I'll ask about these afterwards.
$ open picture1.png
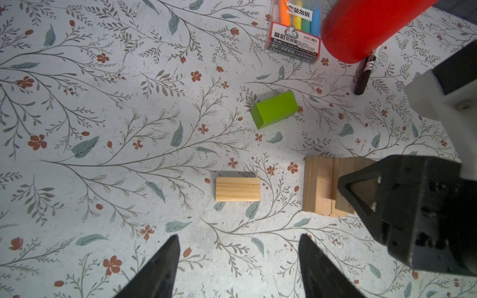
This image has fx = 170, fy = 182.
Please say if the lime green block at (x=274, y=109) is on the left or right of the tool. right
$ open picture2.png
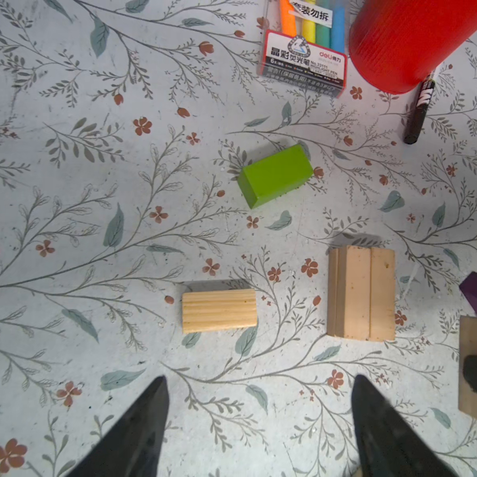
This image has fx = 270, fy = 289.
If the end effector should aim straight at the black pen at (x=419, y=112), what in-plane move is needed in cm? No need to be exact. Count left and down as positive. [-19, -7]
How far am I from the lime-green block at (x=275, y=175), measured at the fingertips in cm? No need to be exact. 18
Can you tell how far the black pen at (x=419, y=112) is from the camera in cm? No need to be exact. 31
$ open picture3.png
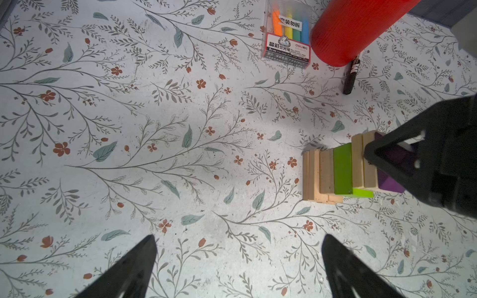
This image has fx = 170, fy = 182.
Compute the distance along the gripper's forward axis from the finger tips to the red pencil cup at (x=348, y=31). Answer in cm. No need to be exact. 28
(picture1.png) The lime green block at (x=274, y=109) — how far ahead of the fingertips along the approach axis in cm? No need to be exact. 17
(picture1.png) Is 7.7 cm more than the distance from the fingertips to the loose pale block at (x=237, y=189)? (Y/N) N
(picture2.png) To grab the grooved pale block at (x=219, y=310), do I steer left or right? left
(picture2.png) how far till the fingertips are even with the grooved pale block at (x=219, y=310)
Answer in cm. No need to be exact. 11
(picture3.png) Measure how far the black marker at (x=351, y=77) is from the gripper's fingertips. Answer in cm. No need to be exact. 38
